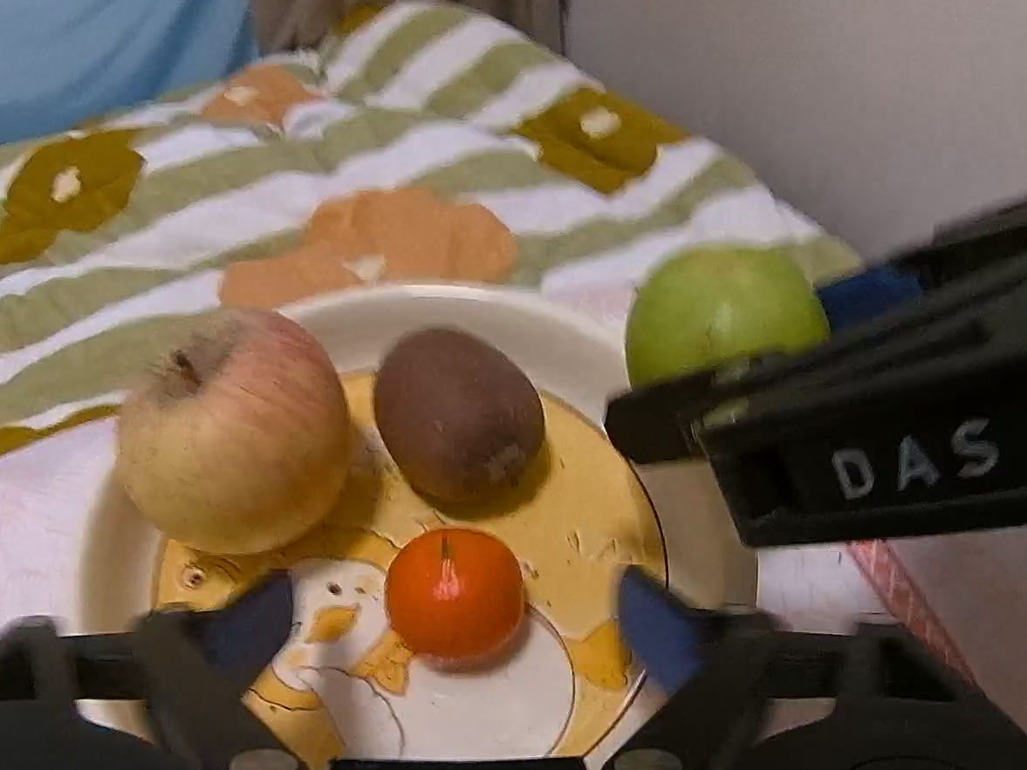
Suppose the orange @ 455,591 and the green apple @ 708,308 swapped spots. In the image, which side of the orange @ 455,591 would the green apple then be on: right or left? Left.
Swinging the camera to the right, is the green apple lost from view earlier or later than the middle of the current shot? Later.
Would the camera flash's light be weaker by the time it reached the brown kiwi than at the green apple? Yes.
Moving straight at a fixed speed, which of the green apple or the brown kiwi would take the camera more seconds to touch? The brown kiwi.
